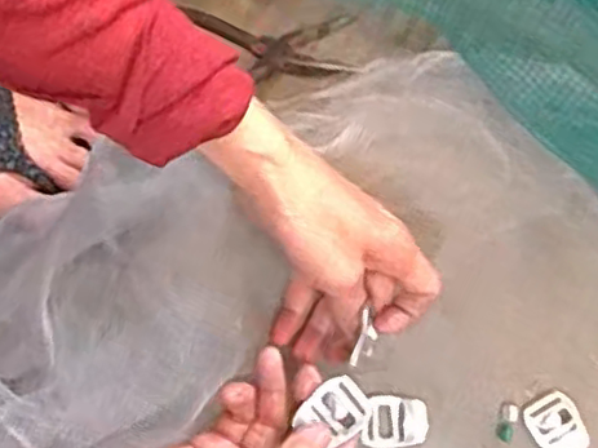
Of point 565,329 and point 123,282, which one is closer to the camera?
point 123,282

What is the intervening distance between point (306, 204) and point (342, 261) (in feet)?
0.112

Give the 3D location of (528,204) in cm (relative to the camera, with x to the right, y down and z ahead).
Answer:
(13.3, -1.1, 46.8)

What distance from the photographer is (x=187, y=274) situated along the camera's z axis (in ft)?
1.300

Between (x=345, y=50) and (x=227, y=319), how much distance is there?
0.215 m

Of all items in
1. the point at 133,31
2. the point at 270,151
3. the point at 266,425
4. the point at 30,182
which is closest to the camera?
the point at 133,31

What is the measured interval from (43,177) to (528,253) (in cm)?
28.7

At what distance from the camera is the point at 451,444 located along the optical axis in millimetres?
475

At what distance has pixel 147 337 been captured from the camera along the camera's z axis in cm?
38.5

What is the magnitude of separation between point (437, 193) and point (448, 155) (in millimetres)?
22

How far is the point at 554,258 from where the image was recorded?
0.473 metres

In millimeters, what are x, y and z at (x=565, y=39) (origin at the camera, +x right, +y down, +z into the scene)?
(168, -116, 510)

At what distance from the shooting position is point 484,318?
1.576 feet

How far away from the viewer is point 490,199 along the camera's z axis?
1.538ft

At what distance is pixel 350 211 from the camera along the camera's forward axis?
1.279 feet

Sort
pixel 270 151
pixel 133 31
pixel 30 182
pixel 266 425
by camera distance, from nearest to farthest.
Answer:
pixel 133 31, pixel 270 151, pixel 266 425, pixel 30 182

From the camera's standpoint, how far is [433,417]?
1.554 feet

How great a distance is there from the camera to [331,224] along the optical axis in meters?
0.386

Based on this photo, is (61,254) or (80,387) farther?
(61,254)

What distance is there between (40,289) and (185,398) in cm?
9.8

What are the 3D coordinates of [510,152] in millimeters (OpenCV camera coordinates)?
(121, -41, 462)
